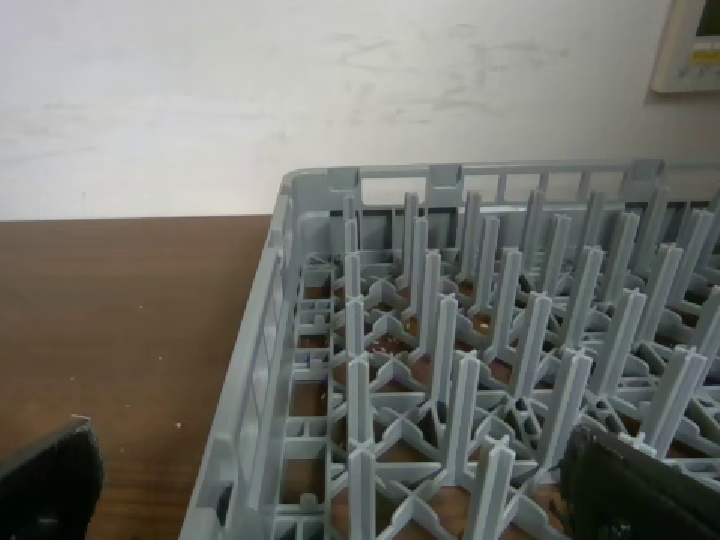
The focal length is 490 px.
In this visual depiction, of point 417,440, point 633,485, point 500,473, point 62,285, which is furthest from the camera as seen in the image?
point 62,285

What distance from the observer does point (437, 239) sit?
0.458 metres

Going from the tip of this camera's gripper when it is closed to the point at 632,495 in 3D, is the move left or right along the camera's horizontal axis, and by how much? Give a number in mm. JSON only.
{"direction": "right", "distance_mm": 48}

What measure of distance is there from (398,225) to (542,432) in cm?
22.6

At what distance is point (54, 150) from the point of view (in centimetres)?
55.4

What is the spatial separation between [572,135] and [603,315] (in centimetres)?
23.7

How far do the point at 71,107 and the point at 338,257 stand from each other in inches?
14.19

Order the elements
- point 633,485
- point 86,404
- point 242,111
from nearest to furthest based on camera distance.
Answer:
point 633,485
point 86,404
point 242,111

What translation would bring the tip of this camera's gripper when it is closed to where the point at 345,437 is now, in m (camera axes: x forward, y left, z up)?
(0.198, 0.003, -0.066)

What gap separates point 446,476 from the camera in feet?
0.880

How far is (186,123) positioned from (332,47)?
18.3 centimetres

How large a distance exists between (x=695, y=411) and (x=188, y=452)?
0.317 meters

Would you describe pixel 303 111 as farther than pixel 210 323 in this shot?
Yes

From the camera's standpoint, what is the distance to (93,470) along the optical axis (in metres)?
0.091

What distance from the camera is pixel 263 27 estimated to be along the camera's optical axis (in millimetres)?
486

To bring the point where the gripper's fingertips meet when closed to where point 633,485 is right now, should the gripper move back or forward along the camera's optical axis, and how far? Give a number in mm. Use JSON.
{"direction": "back", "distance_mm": 19}

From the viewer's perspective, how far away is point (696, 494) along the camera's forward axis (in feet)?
0.223

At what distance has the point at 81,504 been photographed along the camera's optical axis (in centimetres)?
8.6

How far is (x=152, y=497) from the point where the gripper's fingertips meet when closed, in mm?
233

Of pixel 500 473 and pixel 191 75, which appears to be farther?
pixel 191 75

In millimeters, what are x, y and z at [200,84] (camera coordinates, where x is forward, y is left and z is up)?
(515, 173, 201)

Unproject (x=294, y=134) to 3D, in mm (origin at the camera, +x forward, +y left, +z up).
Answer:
(541, 74, 152)

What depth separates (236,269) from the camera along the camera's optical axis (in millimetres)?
503

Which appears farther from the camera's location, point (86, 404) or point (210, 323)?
point (210, 323)

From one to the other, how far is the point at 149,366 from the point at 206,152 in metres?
0.279

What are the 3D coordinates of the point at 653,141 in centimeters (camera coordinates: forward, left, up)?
(53.8, -31.4, 13.8)

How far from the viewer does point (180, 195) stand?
1.906 ft
